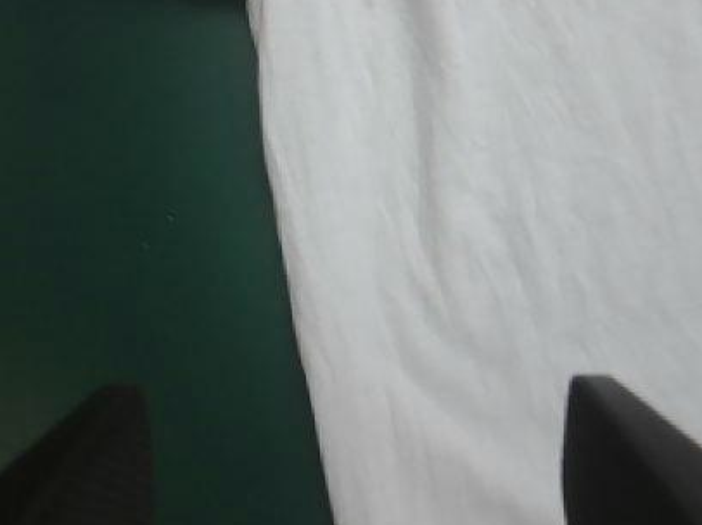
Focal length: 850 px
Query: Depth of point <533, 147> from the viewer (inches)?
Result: 11.7
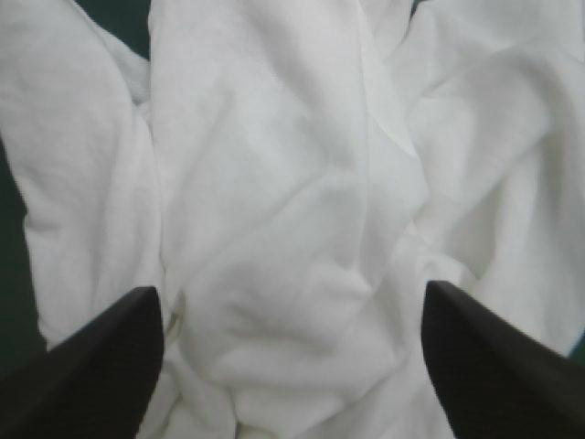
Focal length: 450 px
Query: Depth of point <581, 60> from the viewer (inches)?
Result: 7.3
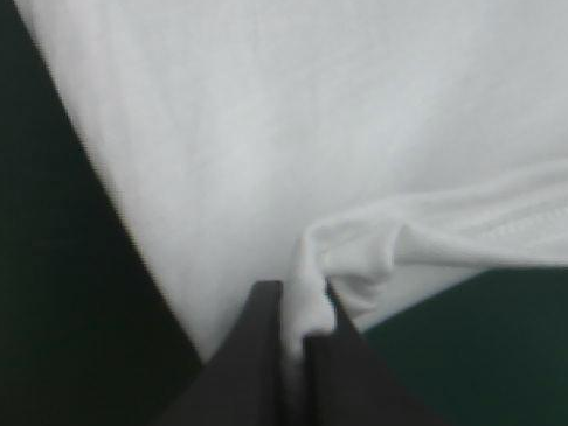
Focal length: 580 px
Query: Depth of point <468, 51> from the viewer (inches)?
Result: 6.2
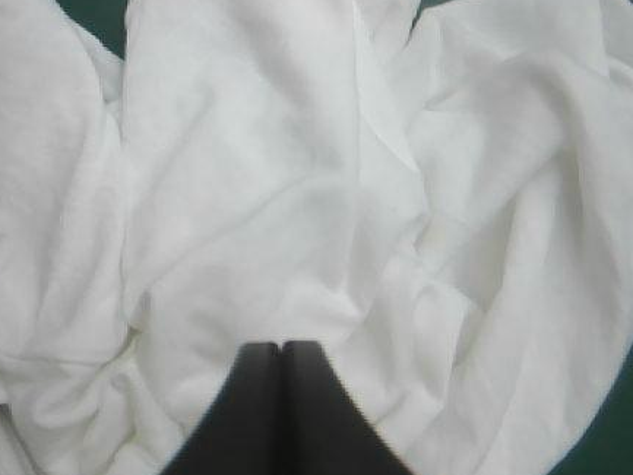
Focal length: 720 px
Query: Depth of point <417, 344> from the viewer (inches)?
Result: 9.9
